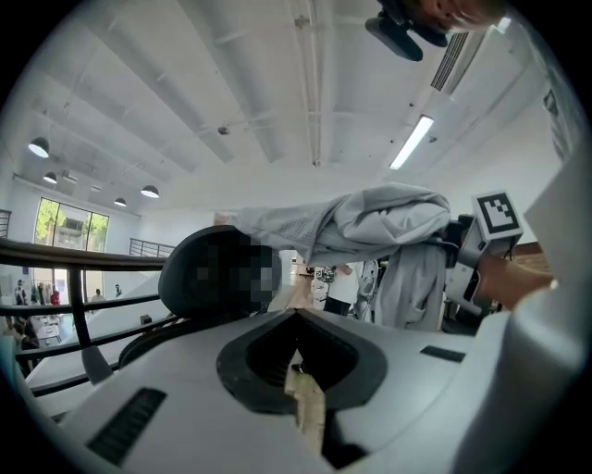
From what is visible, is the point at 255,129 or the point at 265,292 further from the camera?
the point at 255,129

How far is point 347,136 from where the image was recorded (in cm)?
229.0

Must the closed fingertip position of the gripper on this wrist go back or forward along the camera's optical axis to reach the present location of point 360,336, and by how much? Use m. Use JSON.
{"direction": "back", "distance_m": 0.048}

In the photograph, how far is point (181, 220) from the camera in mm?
3810

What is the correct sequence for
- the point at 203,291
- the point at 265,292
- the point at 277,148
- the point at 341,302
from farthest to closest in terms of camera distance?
the point at 277,148
the point at 341,302
the point at 265,292
the point at 203,291

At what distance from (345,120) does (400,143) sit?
123.1 cm

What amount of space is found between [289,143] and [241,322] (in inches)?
138.82

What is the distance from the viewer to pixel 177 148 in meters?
2.706

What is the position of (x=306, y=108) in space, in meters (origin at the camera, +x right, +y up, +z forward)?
(0.181, 2.058, 1.736)

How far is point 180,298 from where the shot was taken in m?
0.174

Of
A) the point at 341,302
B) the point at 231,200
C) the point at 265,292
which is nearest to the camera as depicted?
the point at 265,292

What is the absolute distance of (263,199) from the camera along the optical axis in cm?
341.8

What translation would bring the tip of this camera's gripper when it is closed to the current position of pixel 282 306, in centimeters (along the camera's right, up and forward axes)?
(-10.9, -49.6, 93.7)

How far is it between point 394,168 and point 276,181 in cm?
267.3

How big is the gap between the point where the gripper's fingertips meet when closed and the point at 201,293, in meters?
0.207

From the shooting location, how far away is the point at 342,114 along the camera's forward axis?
69.23 inches

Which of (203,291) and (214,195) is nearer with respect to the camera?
(203,291)

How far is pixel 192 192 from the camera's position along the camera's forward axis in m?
3.774

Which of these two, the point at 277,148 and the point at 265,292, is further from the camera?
the point at 277,148

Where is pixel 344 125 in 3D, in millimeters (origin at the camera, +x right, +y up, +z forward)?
(892, 2046, 2039)

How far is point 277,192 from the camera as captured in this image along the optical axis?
3.369 m

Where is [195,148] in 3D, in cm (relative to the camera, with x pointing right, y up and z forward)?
(-263.6, 238.2, 284.9)

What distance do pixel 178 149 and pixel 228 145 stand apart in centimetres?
149.8

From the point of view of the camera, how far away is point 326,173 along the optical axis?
126.43 inches

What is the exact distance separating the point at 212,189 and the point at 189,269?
14.651 feet

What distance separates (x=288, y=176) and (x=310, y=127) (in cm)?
139.3

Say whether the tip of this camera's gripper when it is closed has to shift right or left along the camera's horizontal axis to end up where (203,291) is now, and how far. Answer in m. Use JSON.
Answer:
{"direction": "left", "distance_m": 0.173}
